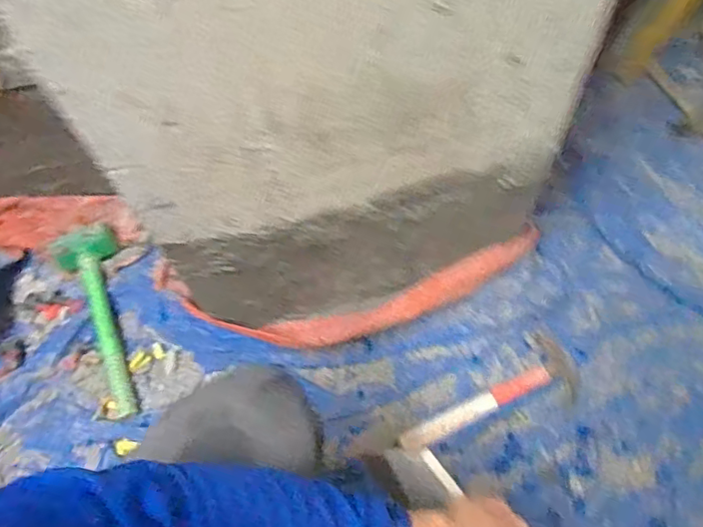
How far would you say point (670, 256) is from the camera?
0.97 meters

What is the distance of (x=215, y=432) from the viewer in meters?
0.43

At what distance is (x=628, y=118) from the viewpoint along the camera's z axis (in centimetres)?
115.7

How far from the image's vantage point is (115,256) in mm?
1004

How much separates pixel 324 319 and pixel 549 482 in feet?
1.34

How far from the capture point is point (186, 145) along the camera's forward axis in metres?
0.56

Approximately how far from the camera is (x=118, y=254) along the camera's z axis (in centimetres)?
100.7

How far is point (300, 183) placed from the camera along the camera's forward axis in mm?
620

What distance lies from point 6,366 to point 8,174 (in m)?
0.33

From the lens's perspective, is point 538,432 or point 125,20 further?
point 538,432

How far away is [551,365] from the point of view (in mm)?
891

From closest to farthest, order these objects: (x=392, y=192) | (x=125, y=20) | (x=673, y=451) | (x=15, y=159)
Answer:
1. (x=125, y=20)
2. (x=392, y=192)
3. (x=673, y=451)
4. (x=15, y=159)

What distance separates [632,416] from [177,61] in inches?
31.93

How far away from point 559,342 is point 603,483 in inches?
8.48

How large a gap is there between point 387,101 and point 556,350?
544mm

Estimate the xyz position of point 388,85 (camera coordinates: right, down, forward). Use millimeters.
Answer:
(37, -174, 543)

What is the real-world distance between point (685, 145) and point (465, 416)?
0.73m

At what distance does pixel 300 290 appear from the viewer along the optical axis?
33.65 inches

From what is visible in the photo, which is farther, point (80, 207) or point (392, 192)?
point (80, 207)

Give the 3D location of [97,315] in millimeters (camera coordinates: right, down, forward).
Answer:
(-420, 87, 921)

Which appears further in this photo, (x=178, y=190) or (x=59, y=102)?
(x=178, y=190)

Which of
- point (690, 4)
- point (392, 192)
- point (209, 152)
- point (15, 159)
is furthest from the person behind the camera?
point (690, 4)

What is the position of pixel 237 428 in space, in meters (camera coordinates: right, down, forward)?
(-0.090, 0.129, 0.436)
